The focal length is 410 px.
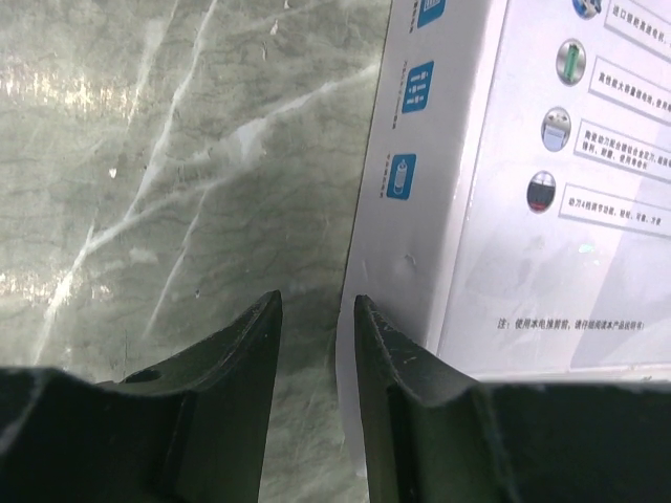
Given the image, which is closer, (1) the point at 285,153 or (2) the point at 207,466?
(2) the point at 207,466

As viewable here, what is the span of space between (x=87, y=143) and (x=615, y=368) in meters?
0.22

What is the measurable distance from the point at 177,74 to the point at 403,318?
11.0cm

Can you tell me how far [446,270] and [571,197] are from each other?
0.06 m

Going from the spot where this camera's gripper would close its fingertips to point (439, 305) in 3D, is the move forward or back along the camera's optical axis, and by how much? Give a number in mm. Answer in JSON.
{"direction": "back", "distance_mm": 26}

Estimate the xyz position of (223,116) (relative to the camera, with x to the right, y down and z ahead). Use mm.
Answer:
(-39, -49, 145)

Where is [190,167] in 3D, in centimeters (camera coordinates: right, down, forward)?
(-5.1, -3.1, 14.4)

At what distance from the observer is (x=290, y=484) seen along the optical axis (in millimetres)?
189

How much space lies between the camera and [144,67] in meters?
0.13

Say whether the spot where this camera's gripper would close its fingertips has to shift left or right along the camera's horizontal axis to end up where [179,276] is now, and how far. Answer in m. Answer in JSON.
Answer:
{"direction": "left", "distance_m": 0.051}

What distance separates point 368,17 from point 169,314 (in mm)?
138

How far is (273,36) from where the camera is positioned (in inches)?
5.77

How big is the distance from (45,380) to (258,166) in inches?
5.00

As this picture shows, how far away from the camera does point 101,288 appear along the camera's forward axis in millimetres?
140

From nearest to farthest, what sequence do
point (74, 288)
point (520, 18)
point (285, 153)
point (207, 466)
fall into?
point (207, 466) → point (520, 18) → point (74, 288) → point (285, 153)

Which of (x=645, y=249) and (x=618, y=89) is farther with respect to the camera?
(x=645, y=249)

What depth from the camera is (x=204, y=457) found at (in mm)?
66

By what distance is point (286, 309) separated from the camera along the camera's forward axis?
170 mm

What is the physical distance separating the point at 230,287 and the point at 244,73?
79mm

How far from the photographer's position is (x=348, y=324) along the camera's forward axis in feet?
0.56

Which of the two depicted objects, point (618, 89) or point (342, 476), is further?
point (342, 476)

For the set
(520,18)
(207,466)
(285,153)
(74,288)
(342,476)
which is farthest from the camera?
(342,476)

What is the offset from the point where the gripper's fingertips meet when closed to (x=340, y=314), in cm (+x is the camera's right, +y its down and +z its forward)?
(0.9, 0.9, 2.9)

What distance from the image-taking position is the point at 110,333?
14.4 centimetres

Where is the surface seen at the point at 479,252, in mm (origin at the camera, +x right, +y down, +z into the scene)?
(45, -1, 125)

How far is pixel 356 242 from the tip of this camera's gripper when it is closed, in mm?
34

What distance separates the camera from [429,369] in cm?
8.1
